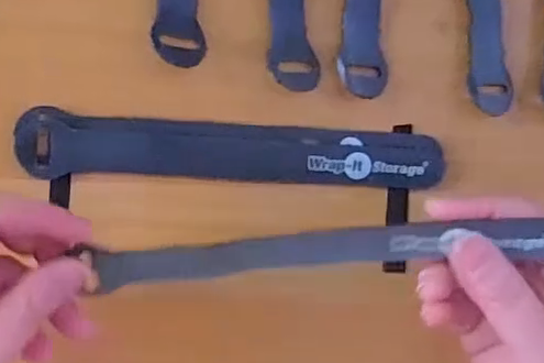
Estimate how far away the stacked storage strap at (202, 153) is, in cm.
30.7
